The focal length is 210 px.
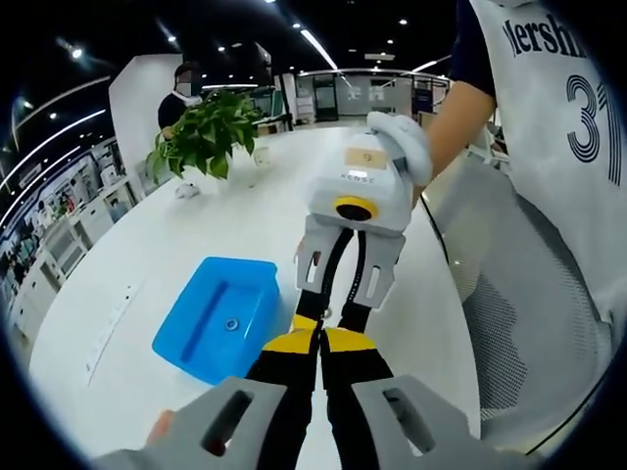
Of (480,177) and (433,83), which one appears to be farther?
(433,83)

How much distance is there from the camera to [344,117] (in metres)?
5.536

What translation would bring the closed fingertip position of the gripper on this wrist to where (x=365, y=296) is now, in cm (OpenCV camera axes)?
(3.4, -1.1, 3.7)

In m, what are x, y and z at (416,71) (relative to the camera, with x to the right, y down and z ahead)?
(2.885, -4.724, 4.019)

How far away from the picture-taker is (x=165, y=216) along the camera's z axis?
547 mm

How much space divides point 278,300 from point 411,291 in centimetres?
18.6

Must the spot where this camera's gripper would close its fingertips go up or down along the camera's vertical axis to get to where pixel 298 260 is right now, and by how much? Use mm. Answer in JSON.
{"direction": "up", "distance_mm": 37}

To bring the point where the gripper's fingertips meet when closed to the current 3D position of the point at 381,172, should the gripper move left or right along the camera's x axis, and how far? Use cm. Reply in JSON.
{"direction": "right", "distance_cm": 3.3}

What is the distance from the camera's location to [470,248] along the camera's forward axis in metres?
0.278

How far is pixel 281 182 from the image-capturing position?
0.623 metres

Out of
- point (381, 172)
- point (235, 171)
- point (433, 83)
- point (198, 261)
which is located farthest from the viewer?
point (433, 83)

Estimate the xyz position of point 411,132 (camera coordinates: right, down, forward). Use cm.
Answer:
(6.0, -6.4, 10.8)

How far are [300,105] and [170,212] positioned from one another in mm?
6383

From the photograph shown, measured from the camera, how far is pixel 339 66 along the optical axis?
4.510 m

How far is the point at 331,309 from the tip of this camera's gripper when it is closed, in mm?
143

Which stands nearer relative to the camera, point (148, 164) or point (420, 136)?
point (420, 136)

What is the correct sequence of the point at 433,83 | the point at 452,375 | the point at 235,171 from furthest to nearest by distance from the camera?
the point at 433,83 → the point at 235,171 → the point at 452,375

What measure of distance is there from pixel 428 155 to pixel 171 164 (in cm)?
66.5

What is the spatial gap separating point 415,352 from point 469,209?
265 millimetres

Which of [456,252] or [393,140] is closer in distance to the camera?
[393,140]

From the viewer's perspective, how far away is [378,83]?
4.657 meters

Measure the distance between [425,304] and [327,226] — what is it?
18.2cm

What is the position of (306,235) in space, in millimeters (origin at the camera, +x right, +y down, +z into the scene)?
(-9, 0, 176)

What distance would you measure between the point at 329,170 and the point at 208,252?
354 millimetres

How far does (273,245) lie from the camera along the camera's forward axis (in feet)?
1.228

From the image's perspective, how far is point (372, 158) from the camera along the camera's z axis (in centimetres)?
11.2

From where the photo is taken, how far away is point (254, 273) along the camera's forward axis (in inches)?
10.70
